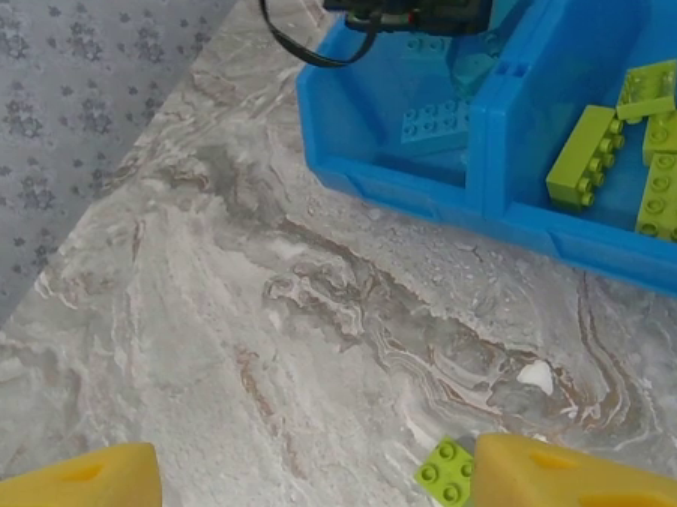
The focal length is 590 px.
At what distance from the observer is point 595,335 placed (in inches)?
13.98

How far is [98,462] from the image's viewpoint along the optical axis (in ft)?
0.27

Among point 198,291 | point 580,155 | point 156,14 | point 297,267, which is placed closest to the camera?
point 580,155

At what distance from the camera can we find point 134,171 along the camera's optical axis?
0.65 metres

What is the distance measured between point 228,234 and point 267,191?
0.05m

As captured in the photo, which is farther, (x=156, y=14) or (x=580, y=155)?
(x=156, y=14)

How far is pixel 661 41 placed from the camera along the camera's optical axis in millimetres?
429

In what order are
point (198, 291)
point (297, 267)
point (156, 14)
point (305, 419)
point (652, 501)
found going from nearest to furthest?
point (652, 501)
point (305, 419)
point (297, 267)
point (198, 291)
point (156, 14)

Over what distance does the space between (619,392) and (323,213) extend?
25.9cm

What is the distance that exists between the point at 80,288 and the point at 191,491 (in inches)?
10.71

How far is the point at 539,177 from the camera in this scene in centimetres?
37.5

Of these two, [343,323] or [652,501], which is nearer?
[652,501]

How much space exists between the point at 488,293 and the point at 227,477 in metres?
0.22

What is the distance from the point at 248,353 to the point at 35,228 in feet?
1.24

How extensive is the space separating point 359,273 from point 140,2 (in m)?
0.48

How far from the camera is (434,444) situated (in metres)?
0.36

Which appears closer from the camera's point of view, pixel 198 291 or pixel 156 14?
pixel 198 291

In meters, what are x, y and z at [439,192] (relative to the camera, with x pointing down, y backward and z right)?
(-0.040, -0.384, 0.065)

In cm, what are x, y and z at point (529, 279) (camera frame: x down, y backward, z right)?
(1.7, -38.9, 12.4)

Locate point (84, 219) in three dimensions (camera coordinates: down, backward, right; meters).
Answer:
(-0.038, -0.647, -0.287)

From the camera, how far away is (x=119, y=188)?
648 millimetres

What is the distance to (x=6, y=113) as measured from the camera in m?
0.61

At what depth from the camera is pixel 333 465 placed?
0.38 meters
